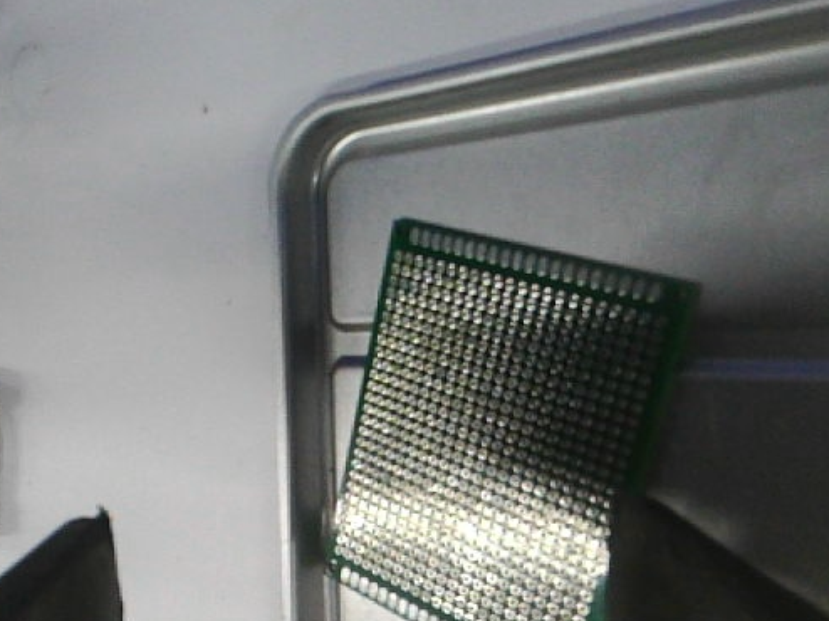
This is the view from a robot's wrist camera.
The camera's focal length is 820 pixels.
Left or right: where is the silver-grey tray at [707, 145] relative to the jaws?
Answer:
right
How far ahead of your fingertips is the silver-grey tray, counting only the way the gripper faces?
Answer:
3.8 cm
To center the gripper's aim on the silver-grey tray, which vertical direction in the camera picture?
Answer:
up
